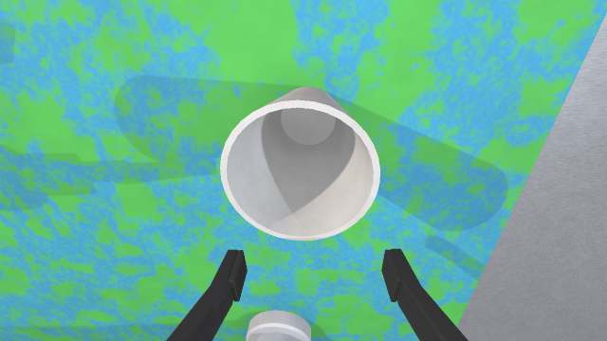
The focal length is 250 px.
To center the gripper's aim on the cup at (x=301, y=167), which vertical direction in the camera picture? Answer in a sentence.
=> For the jaws to point directly at the cup at (x=301, y=167), the camera frame direction is up.
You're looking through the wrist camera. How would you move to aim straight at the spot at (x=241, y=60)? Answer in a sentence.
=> In the plane normal to the approach direction, the tool must move to align with the spot at (x=241, y=60) by 5.6 centimetres left and 8.3 centimetres up.
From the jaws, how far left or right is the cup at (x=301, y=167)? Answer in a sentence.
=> The horizontal offset in the image from the tool tip to the cup at (x=301, y=167) is 0.9 centimetres left.
